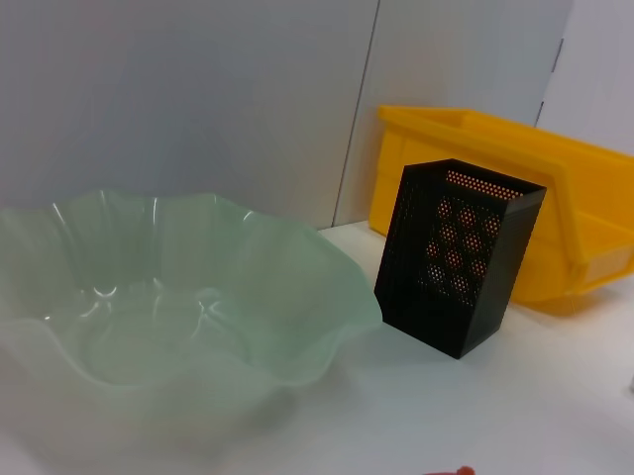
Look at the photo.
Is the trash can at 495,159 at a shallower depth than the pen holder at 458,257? Nope
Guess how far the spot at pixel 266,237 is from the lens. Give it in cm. That's 41.0 centimetres.
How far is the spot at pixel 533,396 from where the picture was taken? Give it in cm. Close to 36.7 centimetres.
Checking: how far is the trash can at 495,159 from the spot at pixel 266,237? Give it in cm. Straight line: 19.7 centimetres.
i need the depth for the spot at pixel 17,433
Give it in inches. It's about 10.6 inches away.
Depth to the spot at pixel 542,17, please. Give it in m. Somewhere near 0.741 metres.
